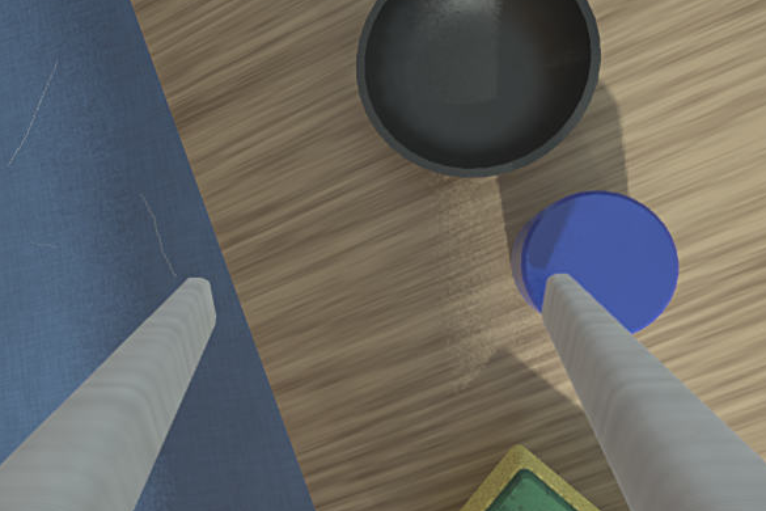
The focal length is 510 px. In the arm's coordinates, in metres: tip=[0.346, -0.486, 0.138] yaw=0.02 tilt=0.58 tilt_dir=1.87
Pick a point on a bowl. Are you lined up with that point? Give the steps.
Bowl: pixel (478, 60)
Going straight down, the gripper lands at: (405, 285)
Error right in the image ≈ 0.029 m
Error up in the image ≈ 0.084 m
Image right, in the arm's axes = (cos(yaw), sin(yaw)) = (cos(0.02), sin(0.02)) = (1.000, 0.020)
Image up, in the arm's axes = (-sin(yaw), cos(yaw)) = (-0.020, 1.000)
Move = error right * image right + error up * image up = 0.029 * (1.000, 0.020) + 0.084 * (-0.020, 1.000) = (0.027, 0.085) m
Target = tip + move = (0.346, -0.486) + (0.027, 0.085) = (0.373, -0.401) m
Distance to move = sqrt(0.027^2 + 0.085^2) = 0.089 m
Lined up (within 0.02 m)? 0.089 >= 0.02, so no
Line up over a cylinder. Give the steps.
Cylinder: pixel (600, 254)
Going straight down, the gripper lands at: (405, 285)
Error right in the image ≈ 0.061 m
Error up in the image ≈ 0.011 m
Image right, in the arm's axes = (cos(yaw), sin(yaw)) = (cos(0.02), sin(0.02)) = (1.000, 0.020)
Image up, in the arm's axes = (-sin(yaw), cos(yaw)) = (-0.020, 1.000)
Move = error right * image right + error up * image up = 0.061 * (1.000, 0.020) + 0.011 * (-0.020, 1.000) = (0.061, 0.012) m
Target = tip + move = (0.346, -0.486) + (0.061, 0.012) = (0.407, -0.474) m
Distance to move = sqrt(0.061^2 + 0.012^2) = 0.062 m
Lined up before moving (within 0.02 m)? 0.062 >= 0.02, so no
